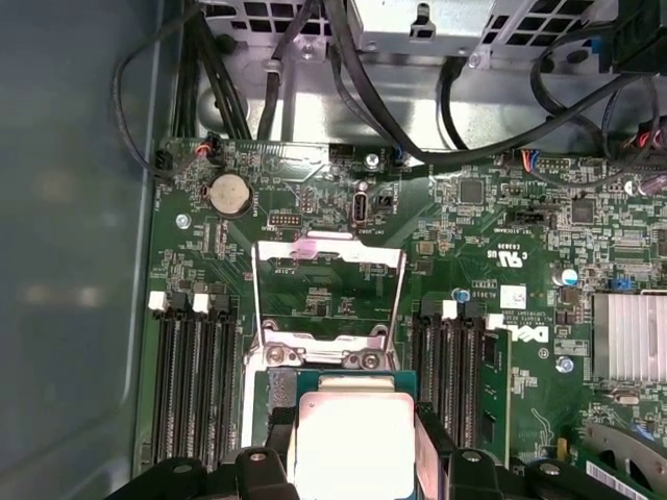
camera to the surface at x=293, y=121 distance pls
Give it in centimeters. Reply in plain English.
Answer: Relative to the camera, the surface at x=293, y=121 sits at a depth of 23.0cm.
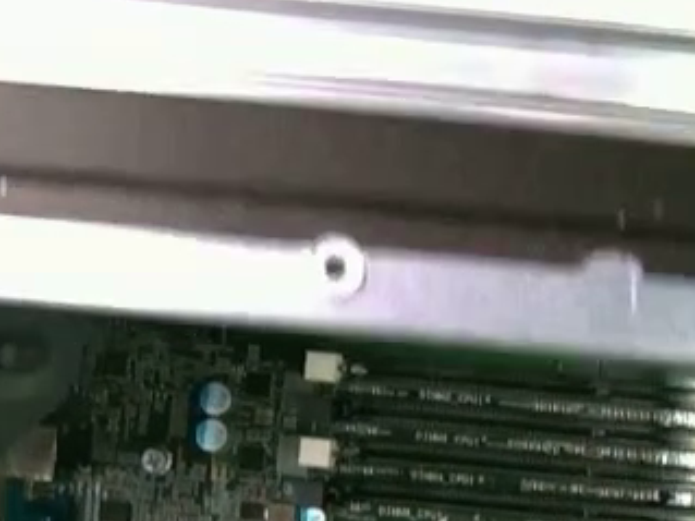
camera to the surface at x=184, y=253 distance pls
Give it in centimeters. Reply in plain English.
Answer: Relative to the camera, the surface at x=184, y=253 sits at a depth of 7.3cm.
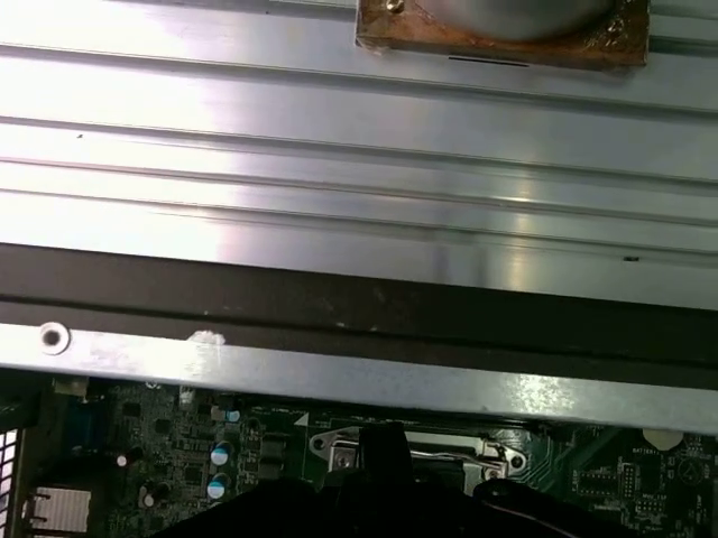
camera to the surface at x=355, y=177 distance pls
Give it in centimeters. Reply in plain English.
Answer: Relative to the camera, the surface at x=355, y=177 sits at a depth of 24.7cm.
